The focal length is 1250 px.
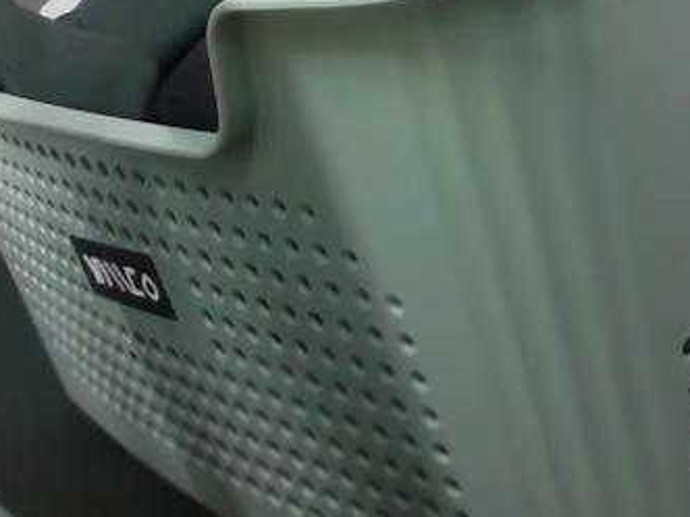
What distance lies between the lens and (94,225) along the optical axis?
1.313ft

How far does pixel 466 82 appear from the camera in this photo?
0.787 feet

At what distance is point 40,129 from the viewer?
0.391m

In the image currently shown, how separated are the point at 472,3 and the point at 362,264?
0.082m

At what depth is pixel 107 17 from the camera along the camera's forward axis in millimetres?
439

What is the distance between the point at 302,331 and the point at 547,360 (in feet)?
0.257

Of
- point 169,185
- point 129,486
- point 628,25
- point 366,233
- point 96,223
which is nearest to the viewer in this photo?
point 628,25

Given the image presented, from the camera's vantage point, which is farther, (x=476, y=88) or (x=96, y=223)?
(x=96, y=223)

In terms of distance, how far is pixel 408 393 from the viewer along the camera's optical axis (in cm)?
30.7

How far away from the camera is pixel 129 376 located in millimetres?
451

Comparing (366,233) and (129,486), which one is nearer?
(366,233)

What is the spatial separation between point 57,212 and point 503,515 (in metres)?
0.192

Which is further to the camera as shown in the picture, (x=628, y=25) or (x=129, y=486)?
(x=129, y=486)

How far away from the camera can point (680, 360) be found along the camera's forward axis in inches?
11.03

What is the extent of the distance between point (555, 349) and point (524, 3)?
3.16 inches

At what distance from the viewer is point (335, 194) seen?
28.3 centimetres

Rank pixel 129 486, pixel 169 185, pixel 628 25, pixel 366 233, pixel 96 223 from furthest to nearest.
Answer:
pixel 129 486, pixel 96 223, pixel 169 185, pixel 366 233, pixel 628 25

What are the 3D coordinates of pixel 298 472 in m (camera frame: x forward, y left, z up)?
(0.375, 0.014, -0.063)

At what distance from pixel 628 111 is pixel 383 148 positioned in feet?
0.168

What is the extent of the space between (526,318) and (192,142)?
9.7cm

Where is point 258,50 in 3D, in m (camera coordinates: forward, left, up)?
(0.267, 0.018, 0.044)

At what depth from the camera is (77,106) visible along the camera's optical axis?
0.401 meters

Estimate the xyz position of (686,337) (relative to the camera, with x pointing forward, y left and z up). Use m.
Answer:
(0.279, -0.076, -0.018)
